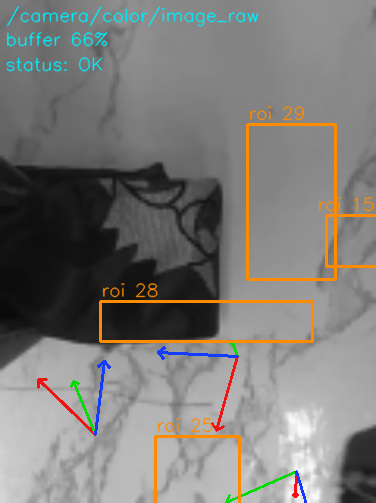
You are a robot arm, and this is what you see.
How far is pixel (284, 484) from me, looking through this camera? Approximately 0.160 metres.
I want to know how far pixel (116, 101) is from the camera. It's roughly 0.161 metres from the lens.
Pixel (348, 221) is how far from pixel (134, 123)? It comes to 0.054 metres.
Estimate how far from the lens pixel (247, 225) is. Somewhere near 0.161 metres.
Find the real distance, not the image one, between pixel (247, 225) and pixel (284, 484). Close to 0.060 metres.
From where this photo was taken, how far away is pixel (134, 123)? Approximately 0.161 metres.
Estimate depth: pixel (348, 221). 0.162 metres.
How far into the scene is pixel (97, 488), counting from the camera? Pixel (97, 488) sits about 0.159 metres away.
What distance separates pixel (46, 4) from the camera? The camera is 0.161 metres from pixel (46, 4).
